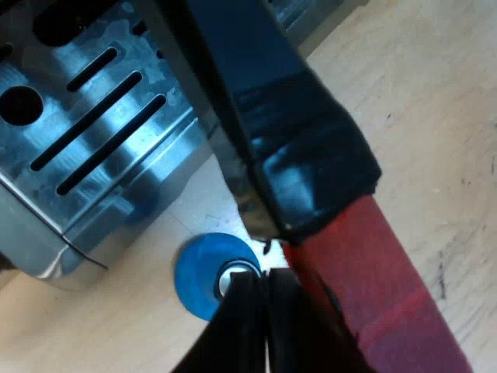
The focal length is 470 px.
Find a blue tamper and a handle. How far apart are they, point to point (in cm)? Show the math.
Blue tamper: at (199, 275), depth: about 25.7 cm
Handle: at (311, 148), depth: about 9.6 cm
Offset in the image plane: about 6.7 cm
Depth offset = 25.7 - 9.6 = 16.1 cm
Straight-line distance = sqrt(offset in the image plane^2 + depth offset^2) = sqrt(6.7^2 + 16.1^2) = 17.4 cm
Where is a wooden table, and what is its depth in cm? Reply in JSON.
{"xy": [435, 102], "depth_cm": 32.7}
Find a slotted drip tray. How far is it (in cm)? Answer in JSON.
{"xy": [94, 116], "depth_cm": 21.6}
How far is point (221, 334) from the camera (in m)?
0.085
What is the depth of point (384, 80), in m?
0.319
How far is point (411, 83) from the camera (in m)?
0.324
